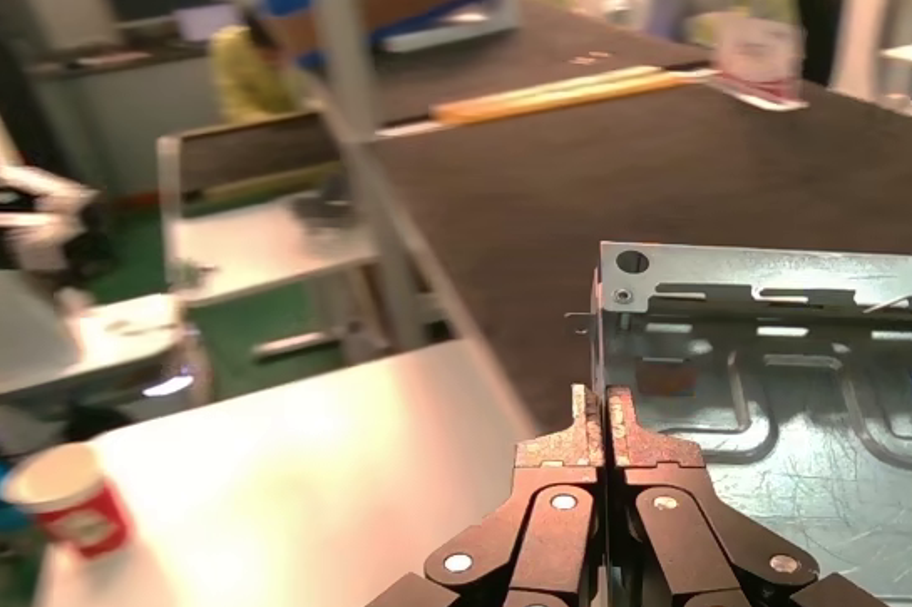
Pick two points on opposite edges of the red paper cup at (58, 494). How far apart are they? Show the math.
True size ≈ 12.0 cm
Opposite edges: (38, 455), (92, 558)
Apparent size = √((92 − 38)² + (558 − 455)²) = 116 px
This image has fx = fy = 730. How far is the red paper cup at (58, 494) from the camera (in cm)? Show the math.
Distance from the camera = focal length × true size / apparent size = 730 × 12.0 / 116 = 75.5 cm
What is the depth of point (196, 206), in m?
1.689
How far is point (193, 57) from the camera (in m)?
3.536
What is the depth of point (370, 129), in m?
1.090
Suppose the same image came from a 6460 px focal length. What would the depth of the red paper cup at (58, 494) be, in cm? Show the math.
Distance from the camera = focal length × true size / apparent size = 6460 × 12.0 / 116 = 668.3 cm
